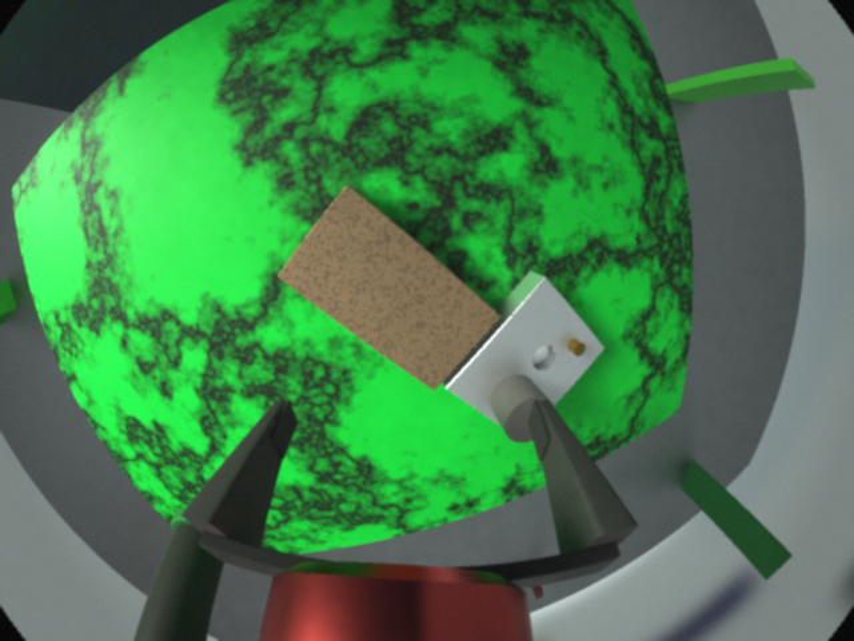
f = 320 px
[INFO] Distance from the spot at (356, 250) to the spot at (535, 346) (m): 0.147 m
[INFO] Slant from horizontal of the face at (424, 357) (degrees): 0°
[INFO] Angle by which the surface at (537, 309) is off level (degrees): 0°
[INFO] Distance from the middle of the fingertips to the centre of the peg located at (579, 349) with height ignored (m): 0.141 m
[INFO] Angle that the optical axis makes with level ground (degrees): 70°
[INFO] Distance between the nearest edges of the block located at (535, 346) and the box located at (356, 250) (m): 0.005 m
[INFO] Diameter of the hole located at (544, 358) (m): 0.022 m
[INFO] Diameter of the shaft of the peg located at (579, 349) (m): 0.011 m
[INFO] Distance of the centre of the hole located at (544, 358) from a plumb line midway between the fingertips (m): 0.116 m
